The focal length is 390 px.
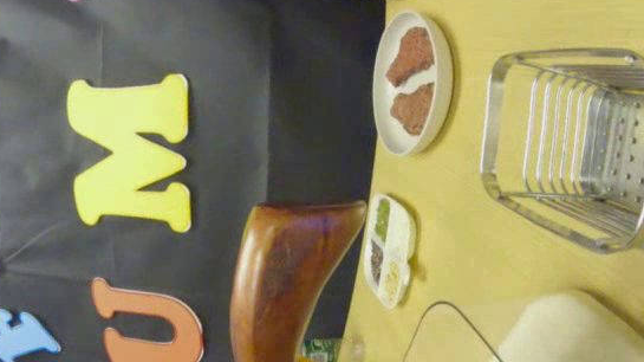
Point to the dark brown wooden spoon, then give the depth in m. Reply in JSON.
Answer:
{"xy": [277, 295], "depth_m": 0.081}

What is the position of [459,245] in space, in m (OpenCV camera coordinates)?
(0.162, 0.081, 0.412)

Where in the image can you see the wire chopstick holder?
(602,147)

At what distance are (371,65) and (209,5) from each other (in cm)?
35.4

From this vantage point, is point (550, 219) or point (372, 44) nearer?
point (550, 219)

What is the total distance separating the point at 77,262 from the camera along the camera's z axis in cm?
76.8

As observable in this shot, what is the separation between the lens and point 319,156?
29.74 inches

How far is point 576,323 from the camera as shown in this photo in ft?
0.693

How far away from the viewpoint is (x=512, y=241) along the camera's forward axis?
0.315m

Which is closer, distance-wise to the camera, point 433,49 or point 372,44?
point 433,49

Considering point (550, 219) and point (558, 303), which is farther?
point (550, 219)

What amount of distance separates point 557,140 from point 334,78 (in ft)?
1.734

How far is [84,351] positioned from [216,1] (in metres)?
1.080

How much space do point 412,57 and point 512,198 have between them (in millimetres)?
275

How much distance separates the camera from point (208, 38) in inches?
26.57

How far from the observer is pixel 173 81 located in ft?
2.278

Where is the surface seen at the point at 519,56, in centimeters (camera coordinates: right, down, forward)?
(17.9, -12.7, 28.5)

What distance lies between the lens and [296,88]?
0.720 metres

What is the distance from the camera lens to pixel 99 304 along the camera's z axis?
2.603ft
